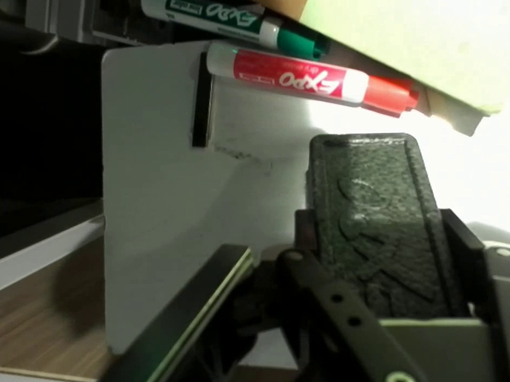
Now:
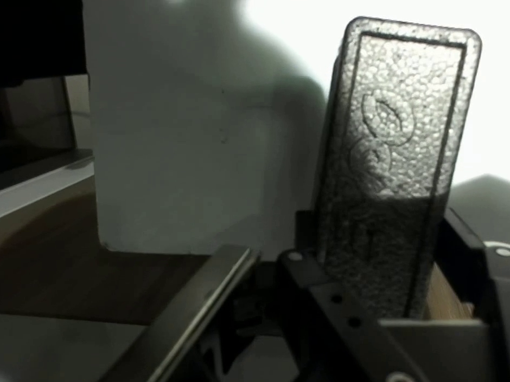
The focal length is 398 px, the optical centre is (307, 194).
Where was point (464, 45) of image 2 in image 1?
moved
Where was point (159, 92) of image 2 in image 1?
[155, 233]
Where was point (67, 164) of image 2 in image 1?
[91, 218]
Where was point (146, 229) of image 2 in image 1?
hidden
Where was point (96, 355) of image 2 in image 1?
out of view
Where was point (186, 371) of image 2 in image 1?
on the gripper
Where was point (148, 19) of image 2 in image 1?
[149, 180]
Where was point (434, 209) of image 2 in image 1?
moved
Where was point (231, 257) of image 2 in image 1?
on the gripper
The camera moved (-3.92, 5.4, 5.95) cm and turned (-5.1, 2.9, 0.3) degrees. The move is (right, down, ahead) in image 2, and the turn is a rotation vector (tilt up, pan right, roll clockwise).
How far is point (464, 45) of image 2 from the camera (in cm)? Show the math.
In image 1: it moved, so can't triangulate
Depth by eye ≈ 14.3 cm
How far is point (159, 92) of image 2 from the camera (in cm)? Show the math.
In image 1: (155, 233)
Lens distortion: small
Without the rotation = (155, 233) rotated by (5.1, -2.9, -0.3) degrees = (132, 199)
Parallax in y = 199 - 92 = 107 px
Pixels from centre = 199 - 194 = 5 px
Depth = (focal length × move down - pixels from centre × move ahead) / parallax = (398 × 5.4 - 5 × 5.95) / 107 = (2149.2 - 29.75) / 107 = 2119.45 / 107 = 19.8 cm
